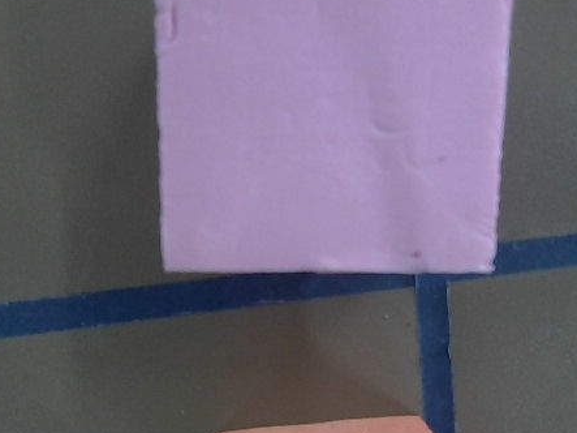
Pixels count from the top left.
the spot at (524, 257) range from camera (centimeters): 17.7
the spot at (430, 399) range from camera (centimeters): 17.9
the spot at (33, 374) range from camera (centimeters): 16.7
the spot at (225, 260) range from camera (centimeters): 11.0
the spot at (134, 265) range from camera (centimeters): 16.6
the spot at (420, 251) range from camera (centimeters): 11.3
